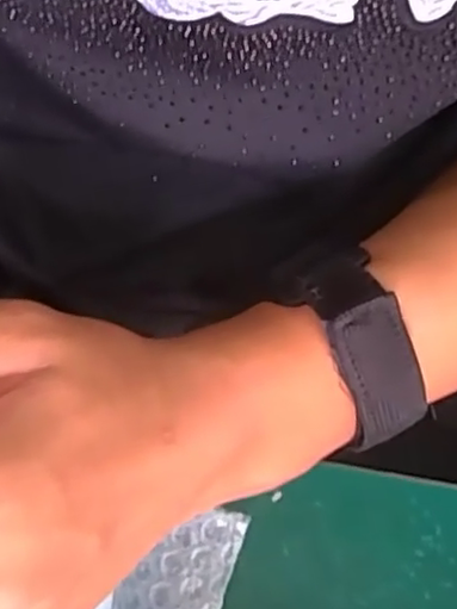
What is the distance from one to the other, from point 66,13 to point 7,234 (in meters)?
0.141

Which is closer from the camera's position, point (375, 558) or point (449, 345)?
point (449, 345)

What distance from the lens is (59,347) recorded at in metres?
0.190

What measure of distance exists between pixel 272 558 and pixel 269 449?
0.265 ft

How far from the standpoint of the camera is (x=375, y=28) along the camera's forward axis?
0.211 m

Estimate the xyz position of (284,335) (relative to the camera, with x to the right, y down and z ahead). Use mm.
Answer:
(16, 9, 229)

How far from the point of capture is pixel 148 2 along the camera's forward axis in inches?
7.99

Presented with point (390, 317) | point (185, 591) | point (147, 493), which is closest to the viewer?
point (147, 493)

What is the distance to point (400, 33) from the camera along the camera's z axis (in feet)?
0.696

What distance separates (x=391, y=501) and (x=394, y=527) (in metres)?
0.010

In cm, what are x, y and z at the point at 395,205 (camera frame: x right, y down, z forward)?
(6.3, -3.8, 29.9)

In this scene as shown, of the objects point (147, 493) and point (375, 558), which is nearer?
point (147, 493)

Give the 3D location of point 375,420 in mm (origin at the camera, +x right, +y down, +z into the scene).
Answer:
(43, 35, 235)

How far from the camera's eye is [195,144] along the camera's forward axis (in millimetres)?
260

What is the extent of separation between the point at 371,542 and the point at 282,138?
15.7cm

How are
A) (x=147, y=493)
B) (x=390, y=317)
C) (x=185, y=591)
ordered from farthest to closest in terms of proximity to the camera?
(x=185, y=591) > (x=390, y=317) > (x=147, y=493)

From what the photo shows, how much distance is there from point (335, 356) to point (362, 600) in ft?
0.366

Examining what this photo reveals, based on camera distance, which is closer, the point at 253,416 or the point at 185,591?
the point at 253,416

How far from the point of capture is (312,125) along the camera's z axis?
24.4 cm

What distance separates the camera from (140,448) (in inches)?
7.84

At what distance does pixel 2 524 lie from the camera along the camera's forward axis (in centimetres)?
16.2

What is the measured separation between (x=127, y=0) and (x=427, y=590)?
22.9 centimetres

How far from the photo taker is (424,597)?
286 mm
